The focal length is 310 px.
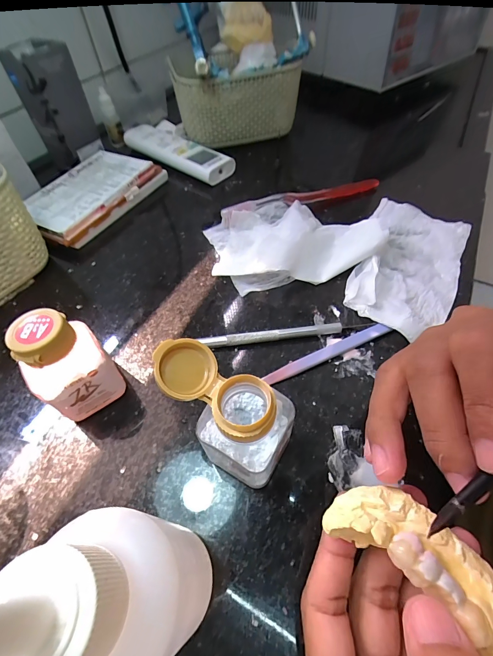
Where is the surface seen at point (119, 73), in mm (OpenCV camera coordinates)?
(-227, -454, 549)

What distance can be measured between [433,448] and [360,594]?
2.85 inches

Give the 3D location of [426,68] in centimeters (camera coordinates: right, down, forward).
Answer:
(32.9, -47.4, 56.1)

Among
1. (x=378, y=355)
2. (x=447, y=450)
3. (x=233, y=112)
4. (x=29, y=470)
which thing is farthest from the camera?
(x=233, y=112)

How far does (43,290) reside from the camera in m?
0.28

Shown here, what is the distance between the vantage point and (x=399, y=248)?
11.48 inches

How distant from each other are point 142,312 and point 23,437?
119 millimetres

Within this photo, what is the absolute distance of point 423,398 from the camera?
4.89 inches

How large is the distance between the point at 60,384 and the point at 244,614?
0.15 m

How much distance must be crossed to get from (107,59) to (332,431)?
0.68 metres

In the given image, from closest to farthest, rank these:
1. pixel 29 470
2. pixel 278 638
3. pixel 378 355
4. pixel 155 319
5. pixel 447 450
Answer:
1. pixel 447 450
2. pixel 278 638
3. pixel 29 470
4. pixel 378 355
5. pixel 155 319

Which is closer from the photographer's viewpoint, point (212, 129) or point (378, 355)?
point (378, 355)

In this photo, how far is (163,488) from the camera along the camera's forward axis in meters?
0.18

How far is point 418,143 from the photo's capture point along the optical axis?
72.8cm

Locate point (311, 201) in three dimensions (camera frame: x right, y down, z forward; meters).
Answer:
(0.071, -0.139, 0.338)

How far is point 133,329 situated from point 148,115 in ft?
1.63

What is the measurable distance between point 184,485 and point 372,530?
0.11 metres

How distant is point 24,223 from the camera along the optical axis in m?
0.26

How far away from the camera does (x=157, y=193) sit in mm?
379

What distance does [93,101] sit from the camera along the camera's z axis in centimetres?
45.0

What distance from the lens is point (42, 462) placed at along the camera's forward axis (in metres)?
0.19

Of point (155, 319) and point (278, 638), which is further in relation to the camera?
point (155, 319)
